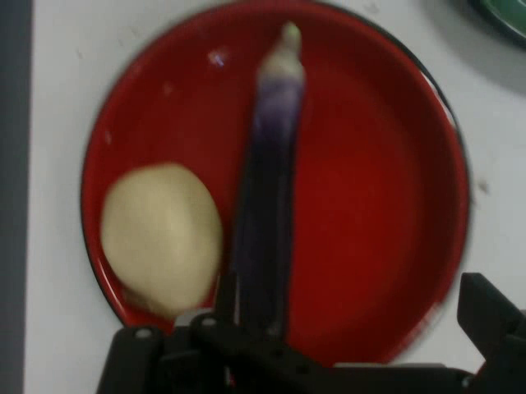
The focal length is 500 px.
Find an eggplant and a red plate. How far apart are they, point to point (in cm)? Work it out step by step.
Eggplant: at (261, 250), depth ≈ 31.9 cm
Red plate: at (382, 200), depth ≈ 32.4 cm
Difference in the image plane ≈ 8.5 cm
Depth difference = 32.4 − 31.9 = 0.5 cm
Straight-line distance = √(difference in the image plane² + depth difference²) = √(8.5² + 0.5²) = 8.5 cm
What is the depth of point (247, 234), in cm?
32.1
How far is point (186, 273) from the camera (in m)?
0.310
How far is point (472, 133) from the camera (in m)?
0.316
